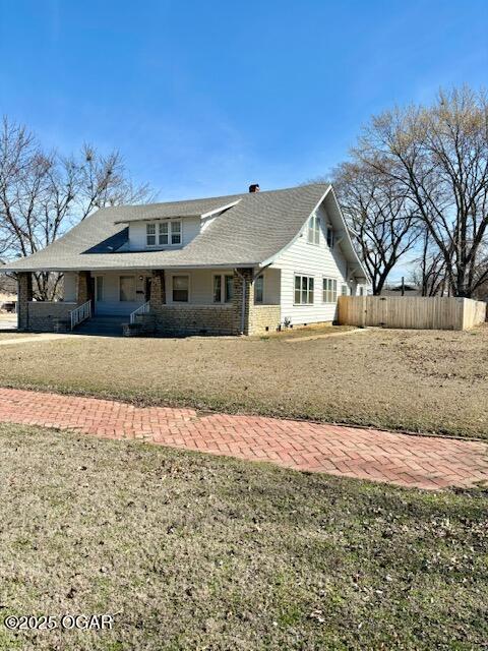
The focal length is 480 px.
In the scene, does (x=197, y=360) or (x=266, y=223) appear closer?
(x=197, y=360)

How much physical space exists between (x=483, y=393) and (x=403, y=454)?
3866 mm

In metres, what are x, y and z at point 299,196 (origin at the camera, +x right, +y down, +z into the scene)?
(2.63, -6.11, 22.98)

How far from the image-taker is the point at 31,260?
79.2ft

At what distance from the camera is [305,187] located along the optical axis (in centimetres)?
2378

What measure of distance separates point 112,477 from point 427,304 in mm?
23971

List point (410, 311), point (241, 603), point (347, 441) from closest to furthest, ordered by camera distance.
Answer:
point (241, 603)
point (347, 441)
point (410, 311)

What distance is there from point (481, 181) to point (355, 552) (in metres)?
37.6

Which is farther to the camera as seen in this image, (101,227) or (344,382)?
(101,227)

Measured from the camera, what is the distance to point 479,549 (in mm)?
3246

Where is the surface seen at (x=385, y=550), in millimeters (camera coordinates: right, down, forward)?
(941, 1494, 3211)

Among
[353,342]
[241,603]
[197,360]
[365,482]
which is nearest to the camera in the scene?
[241,603]

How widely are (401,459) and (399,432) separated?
100cm

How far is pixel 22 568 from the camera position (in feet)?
9.45

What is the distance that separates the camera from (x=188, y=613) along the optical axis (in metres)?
2.51

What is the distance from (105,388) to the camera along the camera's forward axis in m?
8.43

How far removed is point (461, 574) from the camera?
295cm

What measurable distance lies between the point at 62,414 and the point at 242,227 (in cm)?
1619

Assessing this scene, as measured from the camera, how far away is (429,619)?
250cm

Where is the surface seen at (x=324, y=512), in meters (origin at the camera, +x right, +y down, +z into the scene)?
(0.63, 1.46, 3.78)

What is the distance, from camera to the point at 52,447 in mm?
5258

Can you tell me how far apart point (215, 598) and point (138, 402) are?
514 centimetres

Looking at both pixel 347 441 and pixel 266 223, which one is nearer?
pixel 347 441
